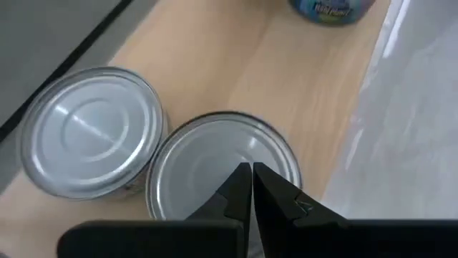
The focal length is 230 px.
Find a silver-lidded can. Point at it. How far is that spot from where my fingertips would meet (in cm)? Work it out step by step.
Where the fingertips would meet: at (252, 172), depth ≈ 11.0 cm
Silver-lidded can: at (94, 127), depth ≈ 12.9 cm
Forward = object depth - fingertip depth = 12.9 - 11.0 = 1.9 cm
Right of the fingertips ≈ -8.6 cm
Down from the fingertips ≈ -2.1 cm
Straight-line distance = √(forward² + right² + down²) = √(1.9² + (-8.6)² + (-2.1)²) = 9.1 cm
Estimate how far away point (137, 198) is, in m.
0.15
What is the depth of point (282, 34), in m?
0.19
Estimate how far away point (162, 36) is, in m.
0.19
